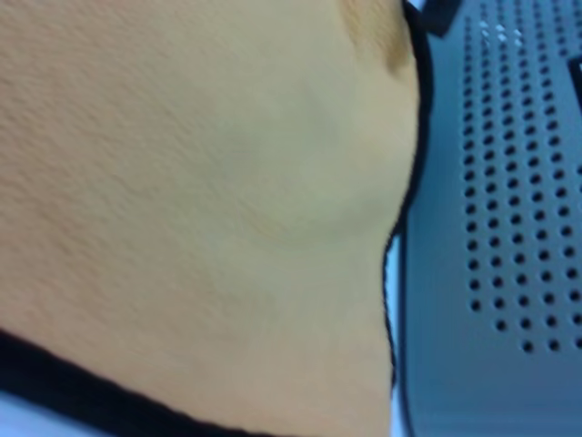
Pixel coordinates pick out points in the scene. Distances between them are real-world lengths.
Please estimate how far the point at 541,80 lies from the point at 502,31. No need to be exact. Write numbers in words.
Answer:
five centimetres
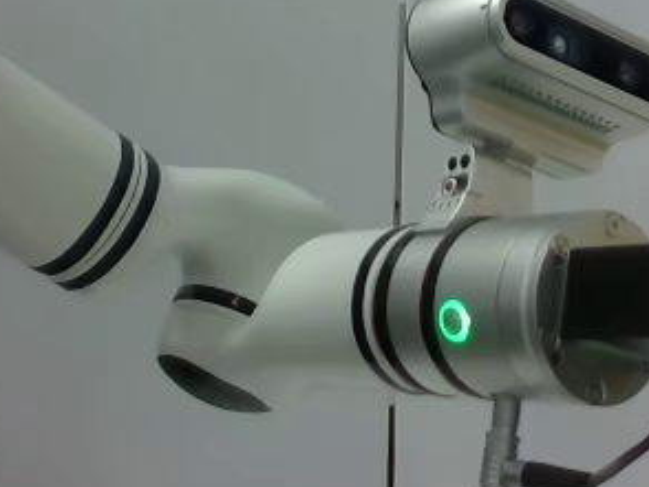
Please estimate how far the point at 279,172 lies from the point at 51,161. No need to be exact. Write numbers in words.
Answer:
thirty-one centimetres
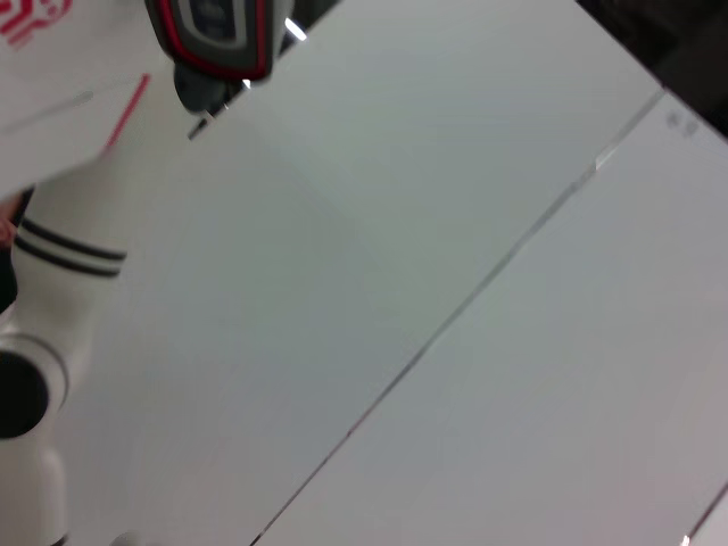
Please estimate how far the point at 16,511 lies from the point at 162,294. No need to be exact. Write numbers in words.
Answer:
thirty-nine centimetres
